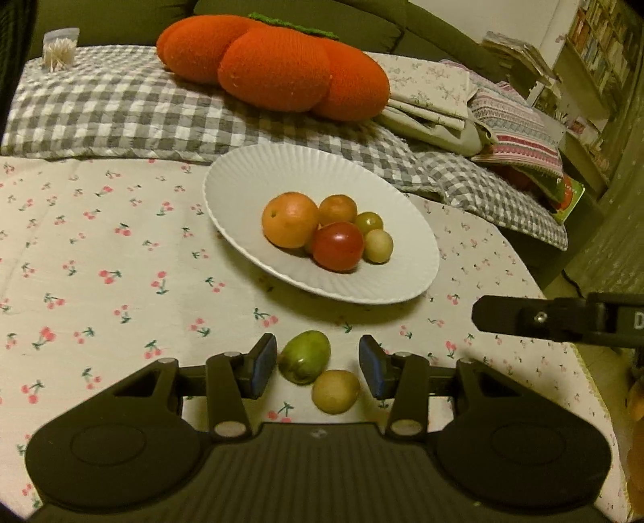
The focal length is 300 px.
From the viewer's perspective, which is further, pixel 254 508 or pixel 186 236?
pixel 186 236

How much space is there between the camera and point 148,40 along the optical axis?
1.630 feet

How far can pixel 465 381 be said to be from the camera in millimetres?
78

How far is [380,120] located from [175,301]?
0.516 m

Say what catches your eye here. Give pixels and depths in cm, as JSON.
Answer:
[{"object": "cherry cloth", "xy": [101, 282], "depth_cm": 16.4}, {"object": "green fruit", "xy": [305, 356], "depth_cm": 16.4}, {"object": "white plate", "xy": [246, 177], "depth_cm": 25.7}, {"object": "red tomato", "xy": [337, 246], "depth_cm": 21.3}, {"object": "yellow fruit", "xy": [335, 391], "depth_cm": 15.6}]

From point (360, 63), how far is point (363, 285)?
29.9 centimetres

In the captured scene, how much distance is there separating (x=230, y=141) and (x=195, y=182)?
0.066 m

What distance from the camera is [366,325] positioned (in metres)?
0.219

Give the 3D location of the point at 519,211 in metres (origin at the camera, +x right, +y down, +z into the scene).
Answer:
(0.431, -0.128, 0.530)

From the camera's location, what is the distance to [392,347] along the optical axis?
8.32 inches

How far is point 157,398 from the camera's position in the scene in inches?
2.62

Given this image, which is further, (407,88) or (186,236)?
(407,88)

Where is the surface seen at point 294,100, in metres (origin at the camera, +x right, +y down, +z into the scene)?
(-0.026, -0.190, 0.297)

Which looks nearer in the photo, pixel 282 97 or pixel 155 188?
pixel 155 188

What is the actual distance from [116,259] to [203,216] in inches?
3.35

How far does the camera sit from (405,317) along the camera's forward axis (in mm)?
240

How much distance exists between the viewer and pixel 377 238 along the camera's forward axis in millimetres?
240

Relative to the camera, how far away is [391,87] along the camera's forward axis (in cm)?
51.6
